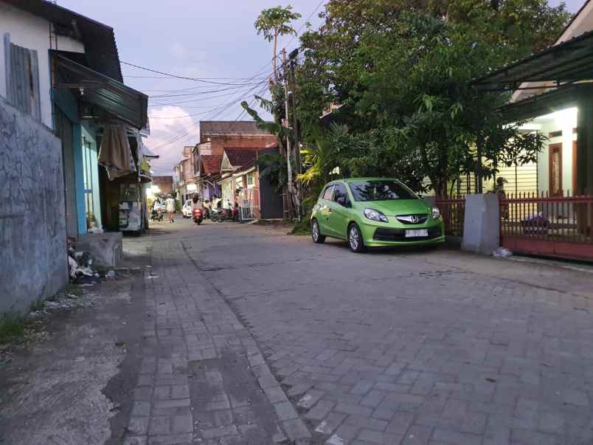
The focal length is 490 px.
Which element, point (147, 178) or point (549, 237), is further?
point (147, 178)

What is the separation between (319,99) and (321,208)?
27.2 feet

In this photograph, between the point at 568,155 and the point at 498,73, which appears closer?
the point at 498,73

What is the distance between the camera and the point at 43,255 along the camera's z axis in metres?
5.88

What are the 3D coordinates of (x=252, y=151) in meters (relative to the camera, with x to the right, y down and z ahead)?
(-3.34, -5.38, 37.16)

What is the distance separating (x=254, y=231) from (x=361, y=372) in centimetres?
1641

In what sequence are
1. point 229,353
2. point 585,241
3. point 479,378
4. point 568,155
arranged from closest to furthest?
1. point 479,378
2. point 229,353
3. point 585,241
4. point 568,155

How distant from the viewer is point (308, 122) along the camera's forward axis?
18844 millimetres

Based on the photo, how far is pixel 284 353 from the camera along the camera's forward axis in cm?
427

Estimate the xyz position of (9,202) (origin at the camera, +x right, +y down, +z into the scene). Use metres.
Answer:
(-2.85, -0.20, 4.86)

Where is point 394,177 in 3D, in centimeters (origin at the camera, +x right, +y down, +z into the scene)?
(277, -128, 1388)

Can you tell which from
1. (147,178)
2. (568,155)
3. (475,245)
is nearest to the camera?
(475,245)

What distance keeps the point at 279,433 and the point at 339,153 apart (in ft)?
37.8

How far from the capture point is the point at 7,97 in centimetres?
632

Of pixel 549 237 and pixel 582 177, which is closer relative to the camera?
pixel 549 237

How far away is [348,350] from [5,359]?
2847 mm

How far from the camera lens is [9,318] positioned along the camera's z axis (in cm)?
464

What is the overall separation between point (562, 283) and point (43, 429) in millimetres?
6421

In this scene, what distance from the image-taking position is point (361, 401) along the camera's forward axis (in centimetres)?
325

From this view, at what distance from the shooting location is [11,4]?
23.8 ft

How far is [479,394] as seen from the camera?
3268 millimetres

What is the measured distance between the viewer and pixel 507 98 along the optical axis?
11.0m

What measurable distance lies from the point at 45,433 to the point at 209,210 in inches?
1355
